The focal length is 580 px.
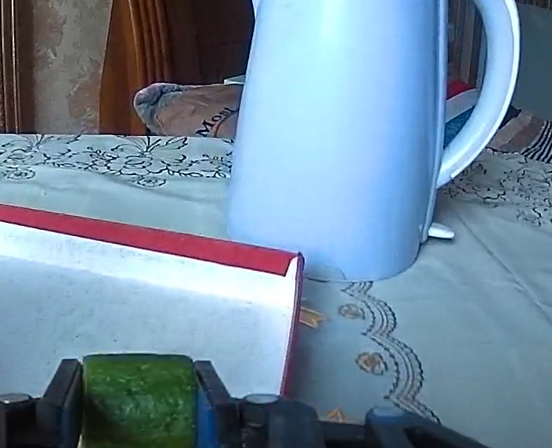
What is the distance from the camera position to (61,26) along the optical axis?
1.142 m

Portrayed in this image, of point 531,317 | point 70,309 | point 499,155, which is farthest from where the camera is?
point 499,155

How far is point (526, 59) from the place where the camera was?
3.281m

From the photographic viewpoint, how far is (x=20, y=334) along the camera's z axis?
28.0cm

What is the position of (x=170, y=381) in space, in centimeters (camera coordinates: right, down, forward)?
(-2.3, 3.5, 12.6)

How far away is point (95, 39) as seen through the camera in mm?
1221

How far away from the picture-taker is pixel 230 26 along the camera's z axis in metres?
1.383

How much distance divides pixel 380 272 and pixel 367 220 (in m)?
0.039

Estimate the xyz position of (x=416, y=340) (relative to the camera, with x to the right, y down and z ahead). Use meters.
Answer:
(0.084, 0.066, 0.329)

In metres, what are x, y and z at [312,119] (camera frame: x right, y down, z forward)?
(0.024, -0.066, 0.371)

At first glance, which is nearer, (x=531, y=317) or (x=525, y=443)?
(x=525, y=443)

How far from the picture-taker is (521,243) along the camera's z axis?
1.589 feet

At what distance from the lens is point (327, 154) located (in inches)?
14.76

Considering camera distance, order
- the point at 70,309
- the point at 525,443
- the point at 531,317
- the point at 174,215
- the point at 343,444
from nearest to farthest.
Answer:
1. the point at 343,444
2. the point at 525,443
3. the point at 70,309
4. the point at 531,317
5. the point at 174,215

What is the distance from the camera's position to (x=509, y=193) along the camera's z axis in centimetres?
60.3

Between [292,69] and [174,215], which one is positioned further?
[174,215]

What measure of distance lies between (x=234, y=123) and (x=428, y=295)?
0.744 metres

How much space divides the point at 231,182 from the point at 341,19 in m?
0.148

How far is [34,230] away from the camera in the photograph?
13.51 inches

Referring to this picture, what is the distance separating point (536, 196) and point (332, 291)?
0.366 meters

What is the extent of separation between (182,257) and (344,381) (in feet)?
0.393

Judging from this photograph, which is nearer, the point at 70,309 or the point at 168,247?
the point at 70,309

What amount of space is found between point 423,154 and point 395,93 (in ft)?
0.162
